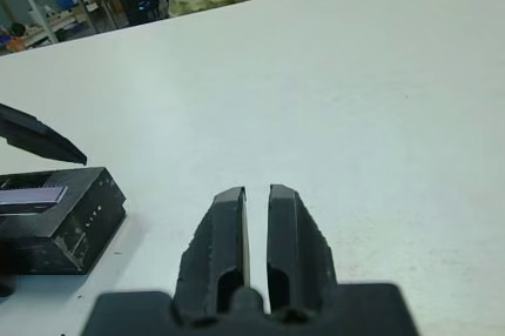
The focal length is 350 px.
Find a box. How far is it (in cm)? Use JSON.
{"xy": [45, 232], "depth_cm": 16.7}
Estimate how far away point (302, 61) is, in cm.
33.8
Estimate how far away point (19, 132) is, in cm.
20.8
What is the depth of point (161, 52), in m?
0.482
